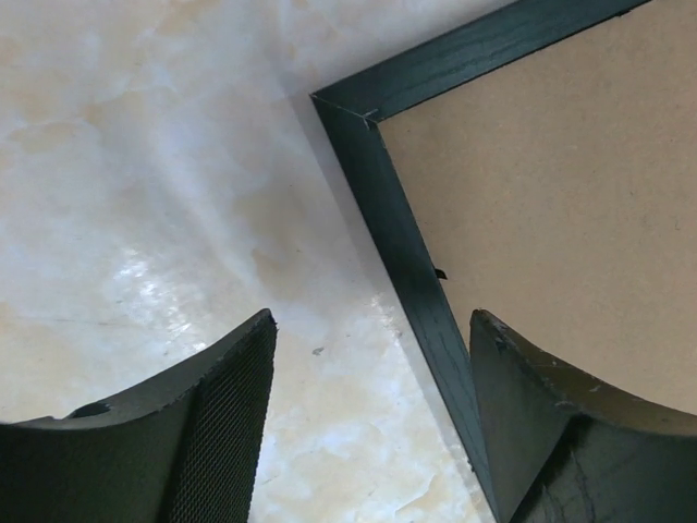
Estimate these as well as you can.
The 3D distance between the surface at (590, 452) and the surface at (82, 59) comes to 6.4 inches.
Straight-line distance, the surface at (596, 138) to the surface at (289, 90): 4.2 inches.
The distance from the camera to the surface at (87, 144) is 5.9 inches.
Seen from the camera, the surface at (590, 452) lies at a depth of 2.5 inches.
